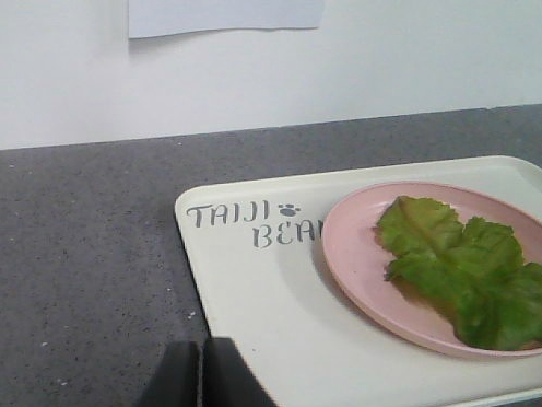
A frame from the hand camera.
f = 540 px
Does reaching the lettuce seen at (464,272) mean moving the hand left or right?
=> Right
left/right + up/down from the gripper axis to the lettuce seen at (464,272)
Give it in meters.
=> Right 0.216 m, down 0.110 m
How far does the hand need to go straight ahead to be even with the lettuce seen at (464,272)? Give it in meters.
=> 0.284 m
